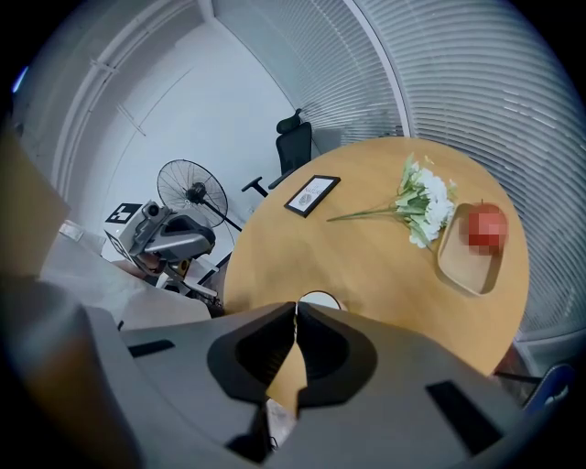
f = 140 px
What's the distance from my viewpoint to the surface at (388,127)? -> 498 millimeters
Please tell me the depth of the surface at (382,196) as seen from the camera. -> 335 millimeters
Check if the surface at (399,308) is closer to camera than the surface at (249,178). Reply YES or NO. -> YES
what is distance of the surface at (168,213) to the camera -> 185 millimeters
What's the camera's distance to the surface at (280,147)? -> 1295 millimeters
